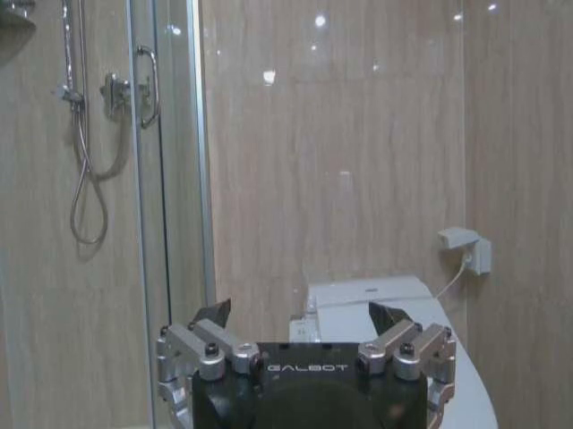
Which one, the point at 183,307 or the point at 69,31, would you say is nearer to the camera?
the point at 183,307

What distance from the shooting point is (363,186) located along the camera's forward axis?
1202 mm

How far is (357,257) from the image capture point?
3.921 ft

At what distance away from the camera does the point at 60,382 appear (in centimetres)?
116.2

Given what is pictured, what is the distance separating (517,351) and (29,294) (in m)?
1.842

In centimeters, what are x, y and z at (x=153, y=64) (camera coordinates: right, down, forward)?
(-39.1, -33.0, 82.8)

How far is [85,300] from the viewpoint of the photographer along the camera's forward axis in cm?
118.0

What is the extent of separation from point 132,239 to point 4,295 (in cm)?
55.3

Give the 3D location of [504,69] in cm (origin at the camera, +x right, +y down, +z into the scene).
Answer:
(76.0, -39.4, 101.3)

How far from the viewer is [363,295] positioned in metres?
0.925

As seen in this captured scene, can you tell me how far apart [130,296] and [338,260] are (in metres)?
0.863

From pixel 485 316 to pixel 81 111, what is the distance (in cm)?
170.7

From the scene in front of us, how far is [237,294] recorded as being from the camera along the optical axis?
118.2cm

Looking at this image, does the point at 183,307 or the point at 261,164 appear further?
the point at 261,164

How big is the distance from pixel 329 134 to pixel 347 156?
10.5 centimetres

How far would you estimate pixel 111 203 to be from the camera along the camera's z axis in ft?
3.914

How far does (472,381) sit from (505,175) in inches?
24.28

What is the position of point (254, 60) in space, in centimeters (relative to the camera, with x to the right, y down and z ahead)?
(-14.7, -49.8, 121.8)

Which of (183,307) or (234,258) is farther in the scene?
(234,258)

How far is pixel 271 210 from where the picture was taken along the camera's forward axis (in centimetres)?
120.1

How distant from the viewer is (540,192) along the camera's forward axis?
87.3 centimetres
